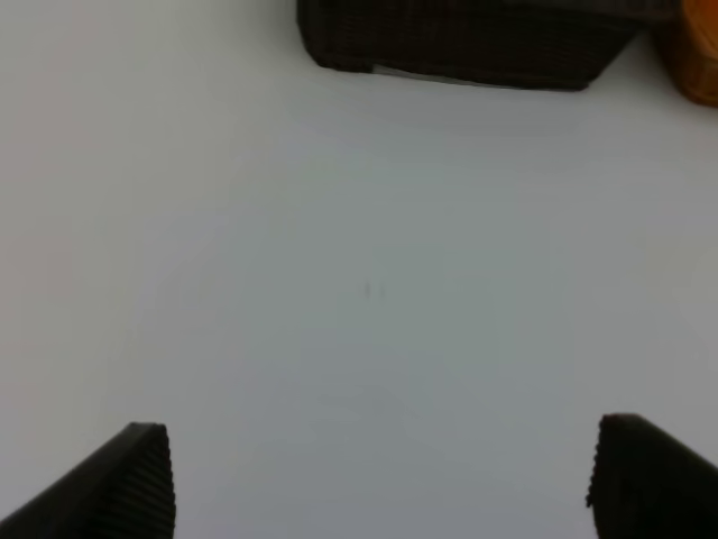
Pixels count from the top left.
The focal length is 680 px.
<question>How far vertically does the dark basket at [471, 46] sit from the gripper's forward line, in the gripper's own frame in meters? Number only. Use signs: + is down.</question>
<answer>-0.031</answer>
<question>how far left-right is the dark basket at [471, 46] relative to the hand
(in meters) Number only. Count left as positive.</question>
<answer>-0.077</answer>
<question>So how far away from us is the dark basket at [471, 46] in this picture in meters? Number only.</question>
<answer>0.503</answer>
